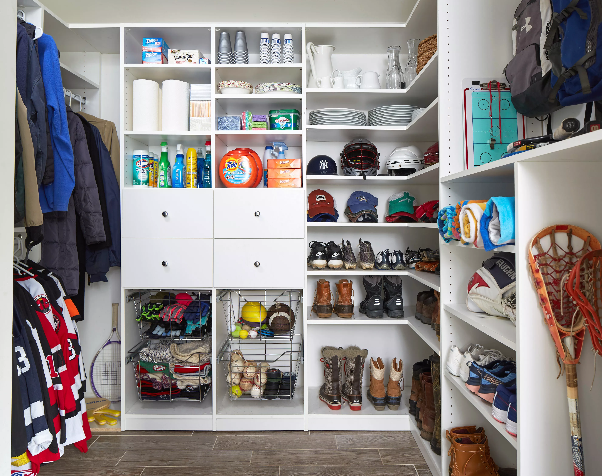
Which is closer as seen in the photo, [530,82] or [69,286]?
[530,82]

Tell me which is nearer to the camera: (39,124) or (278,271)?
(39,124)

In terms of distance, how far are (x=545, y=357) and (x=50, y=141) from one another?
217 centimetres

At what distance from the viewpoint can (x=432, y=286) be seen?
189cm

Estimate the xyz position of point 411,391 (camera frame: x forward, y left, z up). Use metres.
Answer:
(2.28, -0.65, -0.90)

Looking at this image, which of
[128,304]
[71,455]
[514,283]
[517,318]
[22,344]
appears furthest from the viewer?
[128,304]

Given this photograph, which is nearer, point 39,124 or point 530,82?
point 530,82

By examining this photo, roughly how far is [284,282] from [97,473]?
1317mm

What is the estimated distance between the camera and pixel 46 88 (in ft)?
6.11

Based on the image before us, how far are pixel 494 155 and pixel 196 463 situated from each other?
2.03 metres

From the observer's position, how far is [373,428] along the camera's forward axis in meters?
2.27

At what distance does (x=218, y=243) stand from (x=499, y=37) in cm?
172

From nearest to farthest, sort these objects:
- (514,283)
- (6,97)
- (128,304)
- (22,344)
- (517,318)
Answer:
(6,97), (517,318), (514,283), (22,344), (128,304)

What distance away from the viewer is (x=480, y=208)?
4.36 feet

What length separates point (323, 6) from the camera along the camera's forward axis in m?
2.36

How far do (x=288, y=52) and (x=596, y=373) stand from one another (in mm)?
2175

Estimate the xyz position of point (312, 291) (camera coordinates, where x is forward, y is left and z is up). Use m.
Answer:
(2.75, -0.08, -0.38)

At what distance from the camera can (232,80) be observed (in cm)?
243

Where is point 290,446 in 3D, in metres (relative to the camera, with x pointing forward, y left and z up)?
(2.11, 0.06, -1.13)

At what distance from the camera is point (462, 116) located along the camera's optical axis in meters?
1.73

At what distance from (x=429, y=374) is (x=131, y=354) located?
5.76ft

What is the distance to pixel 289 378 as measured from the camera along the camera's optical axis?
241 cm

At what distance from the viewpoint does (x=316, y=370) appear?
8.90 ft
